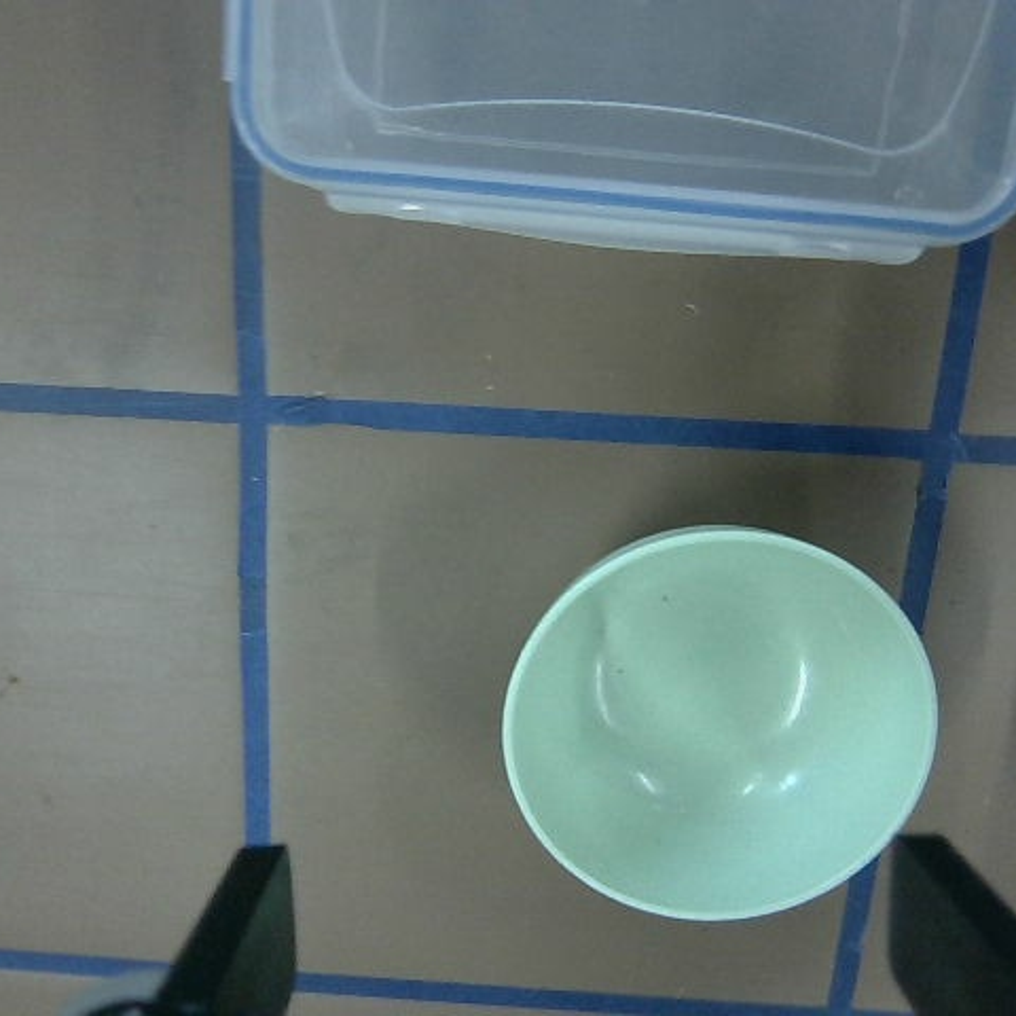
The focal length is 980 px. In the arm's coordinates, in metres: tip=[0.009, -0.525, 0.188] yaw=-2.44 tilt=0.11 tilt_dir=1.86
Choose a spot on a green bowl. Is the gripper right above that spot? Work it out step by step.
Green bowl: pixel (722, 703)
Spot straight below the gripper: (571, 602)
Offset right in the picture ≈ 0.055 m
Offset up in the picture ≈ -0.056 m
Picture right, in the arm's axes = (cos(yaw), sin(yaw)) = (cos(-2.44), sin(-2.44)) = (-0.764, -0.645)
Picture up, in the arm's axes = (-sin(yaw), cos(yaw)) = (0.645, -0.764)
Move = offset right * picture right + offset up * picture up = 0.055 * (-0.764, -0.645) + (-0.056) * (0.645, -0.764) = (-0.078, 0.007) m
Goal = tip + move = (0.009, -0.525) + (-0.078, 0.007) = (-0.069, -0.518) m
Distance to move = sqrt((-0.078)^2 + 0.007^2) = 0.078 m
Lined up (within 0.02 m)? 0.078 >= 0.02, so no
